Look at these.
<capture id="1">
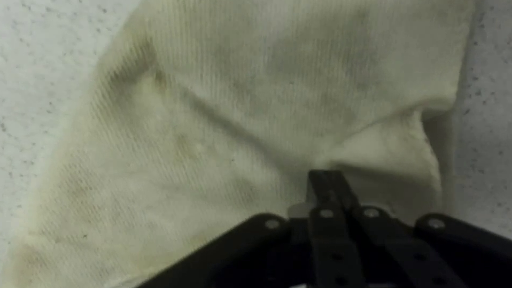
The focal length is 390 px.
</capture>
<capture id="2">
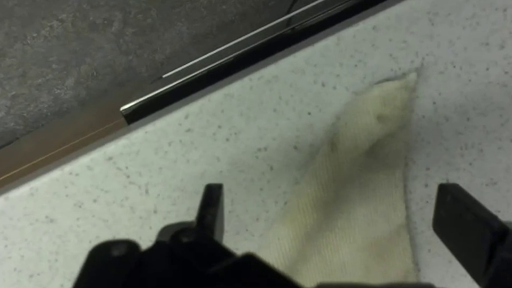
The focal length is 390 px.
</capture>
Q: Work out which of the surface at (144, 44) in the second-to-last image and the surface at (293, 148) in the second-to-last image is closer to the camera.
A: It looks like the surface at (144, 44) in the second-to-last image is nearer.
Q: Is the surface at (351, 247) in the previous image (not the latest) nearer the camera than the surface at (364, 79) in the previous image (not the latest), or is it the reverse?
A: Closer: the surface at (351, 247) in the previous image (not the latest)
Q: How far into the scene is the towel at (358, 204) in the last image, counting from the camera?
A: That's 226 millimeters.
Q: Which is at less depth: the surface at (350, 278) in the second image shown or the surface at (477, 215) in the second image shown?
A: The surface at (477, 215) in the second image shown is closer.
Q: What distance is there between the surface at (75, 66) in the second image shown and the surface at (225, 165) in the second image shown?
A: Roughly 959 millimeters in a straight line.
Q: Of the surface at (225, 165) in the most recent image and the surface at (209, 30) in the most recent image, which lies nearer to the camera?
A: The surface at (225, 165) in the most recent image is closer to the camera.
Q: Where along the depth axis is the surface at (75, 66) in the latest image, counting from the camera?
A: About 1026 millimeters.
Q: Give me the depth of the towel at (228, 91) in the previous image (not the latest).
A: Roughly 186 millimeters.
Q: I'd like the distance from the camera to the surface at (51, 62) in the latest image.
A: About 1018 millimeters from the camera.
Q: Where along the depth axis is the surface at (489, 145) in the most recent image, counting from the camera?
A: The camera is 225 millimeters from the surface at (489, 145) in the most recent image.
